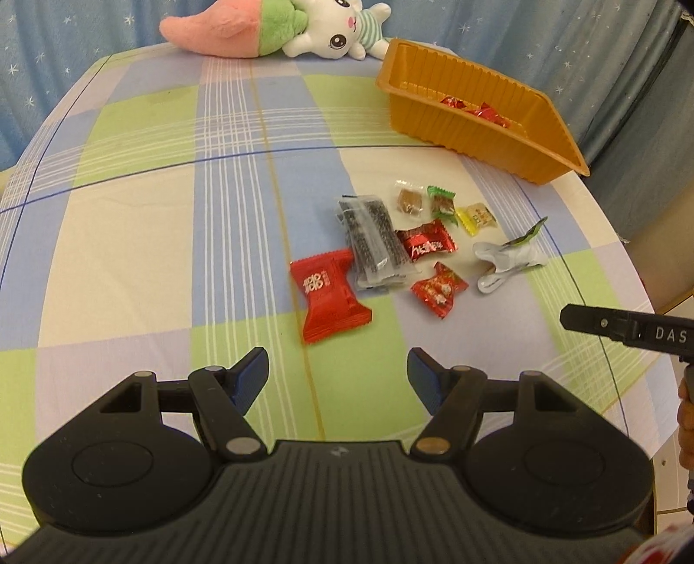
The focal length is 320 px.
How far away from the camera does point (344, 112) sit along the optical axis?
36.3 centimetres

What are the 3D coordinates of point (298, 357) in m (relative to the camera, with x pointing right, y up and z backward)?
(-0.027, -0.055, -0.212)

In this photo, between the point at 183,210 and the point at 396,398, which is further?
the point at 183,210

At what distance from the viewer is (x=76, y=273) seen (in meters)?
0.211

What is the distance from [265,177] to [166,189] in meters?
0.096

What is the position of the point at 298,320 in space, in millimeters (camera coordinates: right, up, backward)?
(-28, -31, -226)

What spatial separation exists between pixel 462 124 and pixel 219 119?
273mm

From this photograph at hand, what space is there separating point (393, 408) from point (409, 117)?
0.294 meters

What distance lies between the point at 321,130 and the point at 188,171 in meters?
0.152

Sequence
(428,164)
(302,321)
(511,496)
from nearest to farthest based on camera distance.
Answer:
(511,496), (302,321), (428,164)

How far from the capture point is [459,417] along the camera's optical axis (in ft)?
0.231

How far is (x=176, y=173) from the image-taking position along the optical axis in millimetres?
279

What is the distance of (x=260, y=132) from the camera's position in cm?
32.3

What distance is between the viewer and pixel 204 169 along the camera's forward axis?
0.286 meters

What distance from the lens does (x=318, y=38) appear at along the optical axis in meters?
0.401

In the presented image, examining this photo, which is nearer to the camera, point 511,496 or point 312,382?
point 511,496

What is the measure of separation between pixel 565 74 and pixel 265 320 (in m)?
1.310

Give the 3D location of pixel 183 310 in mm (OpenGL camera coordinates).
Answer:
(-112, -25, -215)

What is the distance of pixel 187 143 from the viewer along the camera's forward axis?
302 mm

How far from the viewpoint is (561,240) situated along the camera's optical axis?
316mm

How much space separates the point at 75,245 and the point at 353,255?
25.3 cm

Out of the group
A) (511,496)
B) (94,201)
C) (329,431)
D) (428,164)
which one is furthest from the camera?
(428,164)
